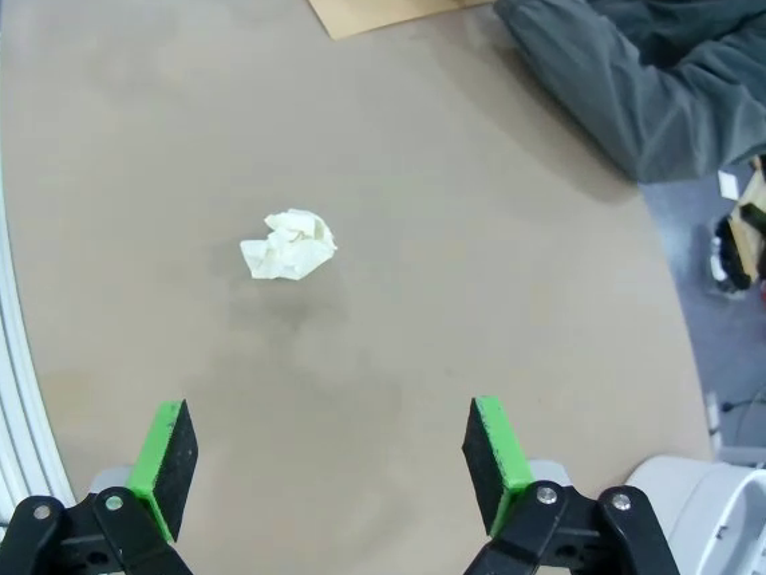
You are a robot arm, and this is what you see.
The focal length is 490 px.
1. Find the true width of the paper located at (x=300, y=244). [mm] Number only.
64
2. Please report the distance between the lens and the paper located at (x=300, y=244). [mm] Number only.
348
